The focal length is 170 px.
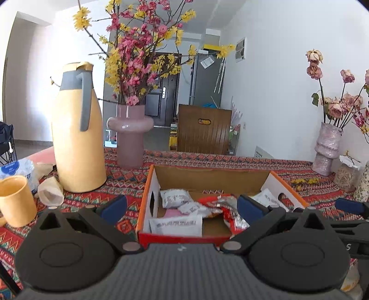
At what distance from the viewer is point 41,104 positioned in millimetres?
2227

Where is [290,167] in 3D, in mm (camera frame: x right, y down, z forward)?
(485, 62, 670)

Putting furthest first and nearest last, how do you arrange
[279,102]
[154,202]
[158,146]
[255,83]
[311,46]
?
[158,146] > [255,83] > [279,102] > [311,46] > [154,202]

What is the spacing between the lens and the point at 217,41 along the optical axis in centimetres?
313.4

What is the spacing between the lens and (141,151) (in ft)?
1.762

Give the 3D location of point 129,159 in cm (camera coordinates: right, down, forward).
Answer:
(-16.2, 1.8, 51.9)

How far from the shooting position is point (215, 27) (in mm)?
2858

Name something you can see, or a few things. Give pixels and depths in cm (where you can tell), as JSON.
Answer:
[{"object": "white pouch", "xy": [175, 198], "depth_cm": 35.9}, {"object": "flat white packet", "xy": [176, 226], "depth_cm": 24.8}, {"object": "red foil wrapper", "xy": [228, 213], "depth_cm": 30.4}, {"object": "cardboard box", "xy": [150, 196]}, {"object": "yellow cup", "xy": [16, 200]}]

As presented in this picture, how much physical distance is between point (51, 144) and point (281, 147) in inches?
136.91

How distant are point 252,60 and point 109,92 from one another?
2312mm

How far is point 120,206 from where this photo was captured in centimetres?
11.9

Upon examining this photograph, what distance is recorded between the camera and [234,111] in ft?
7.498

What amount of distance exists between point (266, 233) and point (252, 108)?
1897 mm

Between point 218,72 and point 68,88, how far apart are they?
2982 mm

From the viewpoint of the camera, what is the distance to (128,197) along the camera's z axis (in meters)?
0.383

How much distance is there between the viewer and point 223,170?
423 mm

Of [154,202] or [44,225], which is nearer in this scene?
[44,225]

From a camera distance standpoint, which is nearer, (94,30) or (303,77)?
(303,77)
